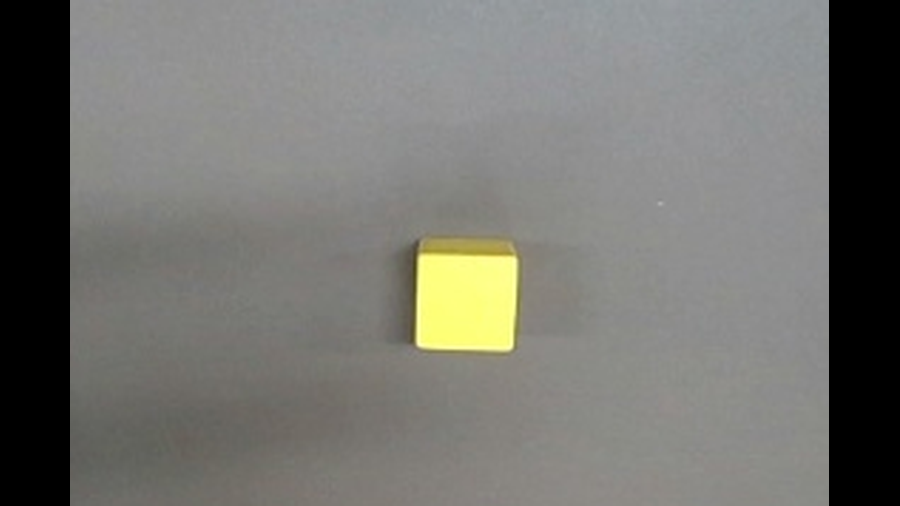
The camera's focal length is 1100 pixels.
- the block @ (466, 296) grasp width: 5 cm
